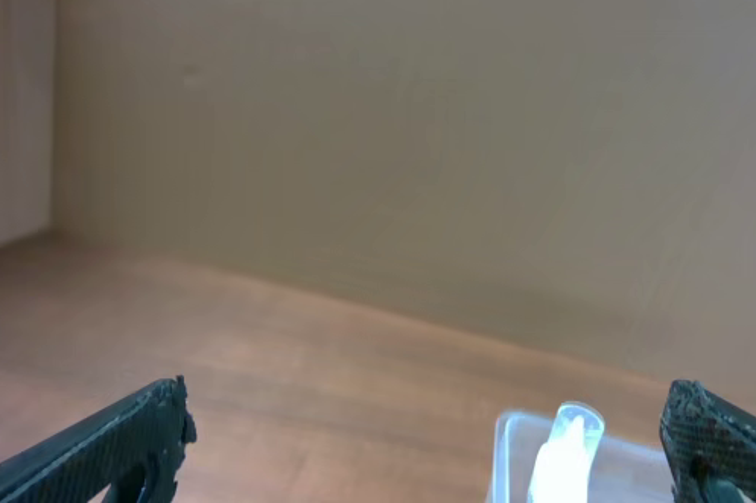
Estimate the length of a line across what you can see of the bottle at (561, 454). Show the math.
Actual size ≈ 3.2 cm
Opposite edges: (541, 449), (592, 462)
Apparent size = √((592 - 541)² + (462 - 449)²) = 53 px
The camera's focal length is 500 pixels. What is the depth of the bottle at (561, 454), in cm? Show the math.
Distance from the camera = focal length × actual size / apparent size = 500 × 3.2 / 53 = 30.2 cm
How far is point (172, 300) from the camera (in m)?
0.595
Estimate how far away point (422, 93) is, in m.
0.578
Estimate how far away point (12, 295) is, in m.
0.534
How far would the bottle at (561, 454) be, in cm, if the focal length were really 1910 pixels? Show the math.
Distance from the camera = focal length × actual size / apparent size = 1910 × 3.2 / 53 = 115.3 cm
